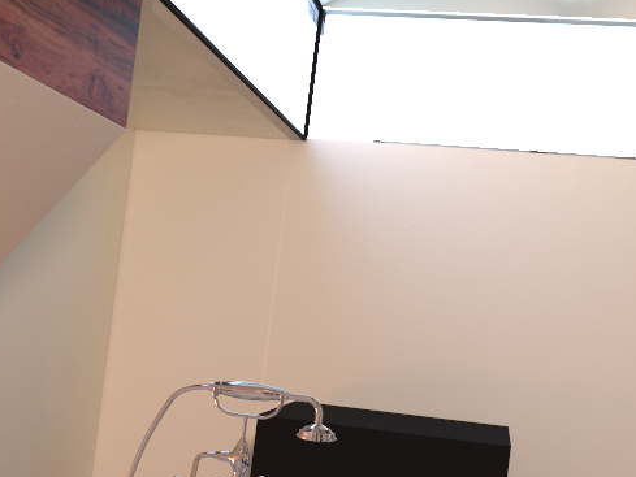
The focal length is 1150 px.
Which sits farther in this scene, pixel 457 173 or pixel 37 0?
pixel 457 173

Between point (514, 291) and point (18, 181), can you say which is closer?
point (18, 181)

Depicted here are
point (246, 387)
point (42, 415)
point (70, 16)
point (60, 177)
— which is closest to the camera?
point (246, 387)

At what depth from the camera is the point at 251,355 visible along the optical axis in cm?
518

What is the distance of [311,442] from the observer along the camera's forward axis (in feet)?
13.1

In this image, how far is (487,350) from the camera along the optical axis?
5.03m

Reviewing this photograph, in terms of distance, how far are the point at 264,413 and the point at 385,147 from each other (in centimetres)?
158

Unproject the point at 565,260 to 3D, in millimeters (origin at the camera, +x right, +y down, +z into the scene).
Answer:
(1045, 98, 5012)

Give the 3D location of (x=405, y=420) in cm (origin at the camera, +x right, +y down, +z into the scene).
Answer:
(33, 70, 444)

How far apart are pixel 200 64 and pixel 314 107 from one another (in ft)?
5.11

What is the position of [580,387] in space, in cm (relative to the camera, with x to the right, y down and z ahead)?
(111, 64, 496)

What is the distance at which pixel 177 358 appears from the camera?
523 centimetres

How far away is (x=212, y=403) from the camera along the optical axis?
5.19 m

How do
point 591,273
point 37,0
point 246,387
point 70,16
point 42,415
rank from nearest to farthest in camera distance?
point 246,387, point 37,0, point 70,16, point 42,415, point 591,273

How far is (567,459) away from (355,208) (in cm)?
141

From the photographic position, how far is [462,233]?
5087 mm

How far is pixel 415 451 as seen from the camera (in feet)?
12.9

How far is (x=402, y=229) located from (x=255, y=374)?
923 mm

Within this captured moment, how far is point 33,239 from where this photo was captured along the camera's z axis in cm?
429

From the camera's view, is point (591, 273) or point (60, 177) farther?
point (591, 273)

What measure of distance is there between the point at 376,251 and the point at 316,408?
3.11 m

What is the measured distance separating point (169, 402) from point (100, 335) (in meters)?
3.16

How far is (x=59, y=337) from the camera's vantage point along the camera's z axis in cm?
465
